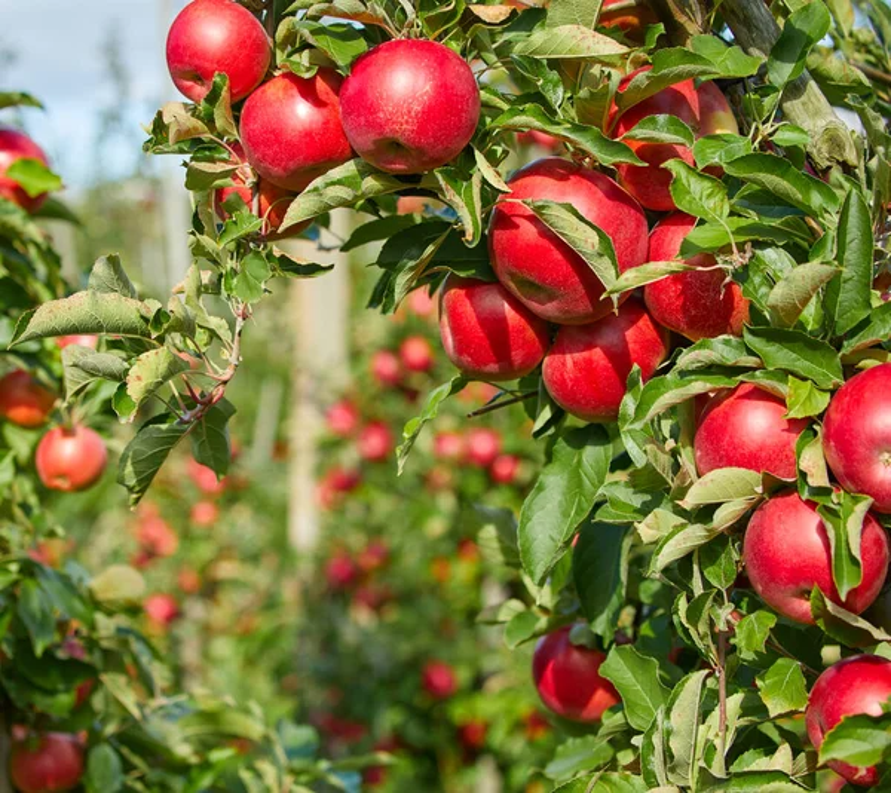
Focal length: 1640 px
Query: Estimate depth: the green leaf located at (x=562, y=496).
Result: 84.0 centimetres
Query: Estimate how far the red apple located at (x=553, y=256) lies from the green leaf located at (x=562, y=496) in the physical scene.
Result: 13.1 centimetres
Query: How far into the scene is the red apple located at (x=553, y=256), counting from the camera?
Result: 78.5 centimetres
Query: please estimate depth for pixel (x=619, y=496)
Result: 79.7 centimetres
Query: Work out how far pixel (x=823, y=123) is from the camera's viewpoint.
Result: 80.1 centimetres
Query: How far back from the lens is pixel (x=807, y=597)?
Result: 73.2 centimetres
